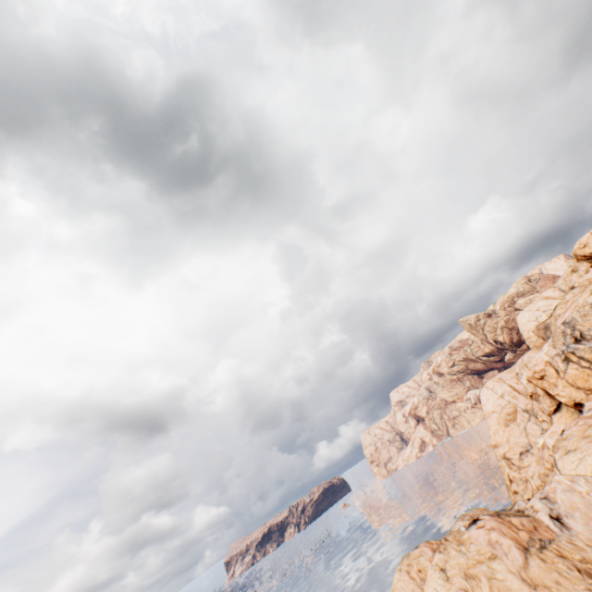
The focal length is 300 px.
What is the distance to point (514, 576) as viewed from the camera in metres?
17.7

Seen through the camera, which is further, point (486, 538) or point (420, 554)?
point (420, 554)

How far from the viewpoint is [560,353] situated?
46.8 m

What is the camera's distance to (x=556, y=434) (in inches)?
1923

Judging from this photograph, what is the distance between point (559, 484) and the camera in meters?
22.8

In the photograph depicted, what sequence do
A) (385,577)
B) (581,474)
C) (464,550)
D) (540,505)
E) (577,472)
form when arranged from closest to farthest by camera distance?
(464,550) < (540,505) < (581,474) < (577,472) < (385,577)

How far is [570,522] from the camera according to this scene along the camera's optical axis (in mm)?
20047

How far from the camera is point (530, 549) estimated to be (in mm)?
18797

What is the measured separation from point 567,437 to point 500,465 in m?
48.4

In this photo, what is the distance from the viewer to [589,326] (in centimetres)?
4347

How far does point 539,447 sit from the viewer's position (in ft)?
176

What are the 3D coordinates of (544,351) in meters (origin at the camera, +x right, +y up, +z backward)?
(42.03, -9.47, -50.09)

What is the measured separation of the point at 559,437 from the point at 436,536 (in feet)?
183

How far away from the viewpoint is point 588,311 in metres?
43.5

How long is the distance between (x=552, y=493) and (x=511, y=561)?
726 cm

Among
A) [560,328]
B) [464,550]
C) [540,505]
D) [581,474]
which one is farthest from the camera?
[560,328]

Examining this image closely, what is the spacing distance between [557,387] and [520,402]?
20.6 m

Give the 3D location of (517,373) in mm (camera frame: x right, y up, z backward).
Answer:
(48508, -16912, -64812)

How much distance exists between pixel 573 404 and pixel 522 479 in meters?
25.5

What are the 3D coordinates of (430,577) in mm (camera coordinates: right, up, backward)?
(9250, -19358, -20344)

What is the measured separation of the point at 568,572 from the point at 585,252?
65157mm

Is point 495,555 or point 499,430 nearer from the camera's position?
point 495,555

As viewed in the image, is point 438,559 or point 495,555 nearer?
point 495,555
